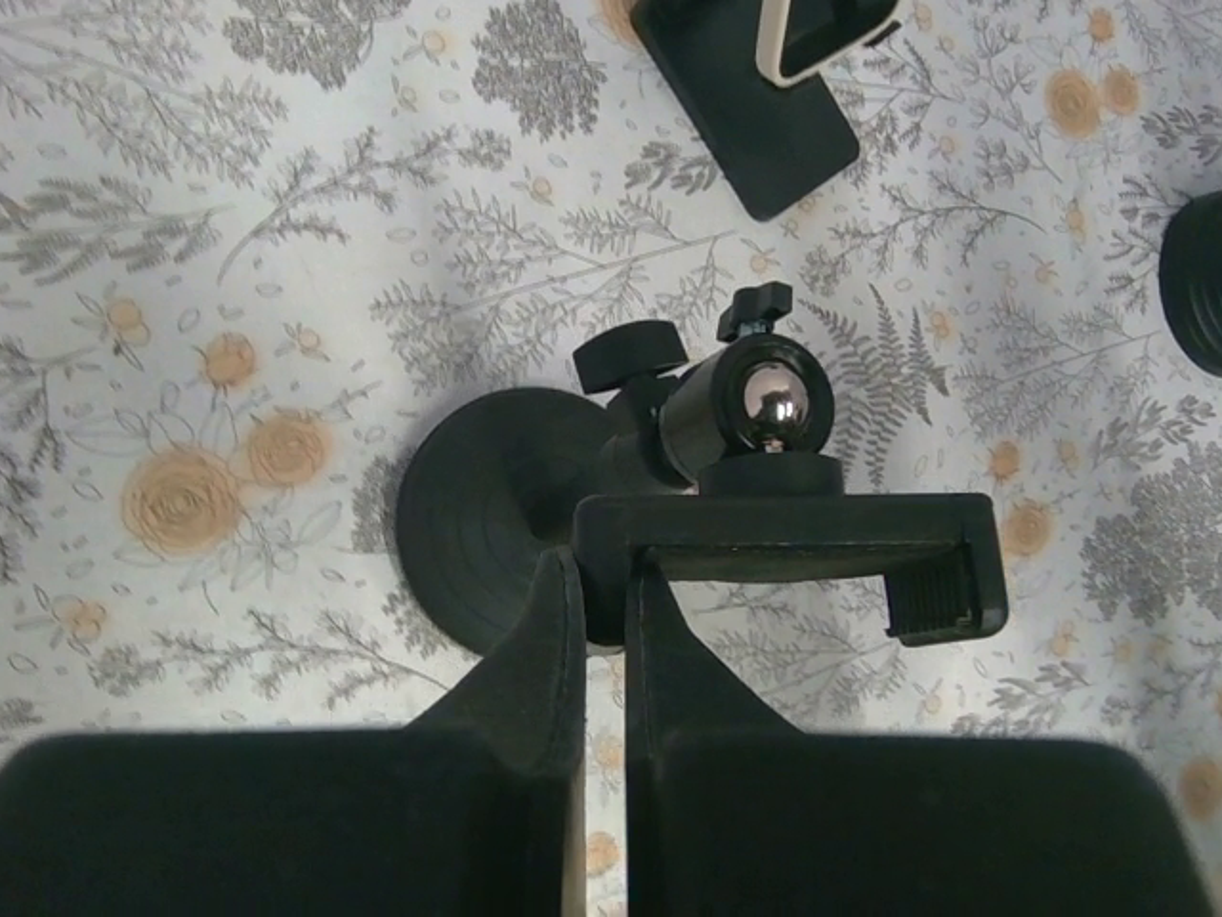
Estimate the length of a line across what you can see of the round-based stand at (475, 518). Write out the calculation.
Real size ≈ 10.1 cm
Endpoints: (426, 613), (543, 390)
Apparent size = √((543 − 426)² + (613 − 390)²) = 252 px
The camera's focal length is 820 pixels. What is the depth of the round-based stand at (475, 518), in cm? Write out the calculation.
Distance = focal length × real size / apparent size = 820 × 10.1 / 252 = 32.9 cm
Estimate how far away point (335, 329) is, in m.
0.322
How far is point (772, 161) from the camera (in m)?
0.386
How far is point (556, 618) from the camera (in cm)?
10.9
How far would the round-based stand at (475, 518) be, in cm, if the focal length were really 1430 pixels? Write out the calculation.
Distance = focal length × real size / apparent size = 1430 × 10.1 / 252 = 57.3 cm
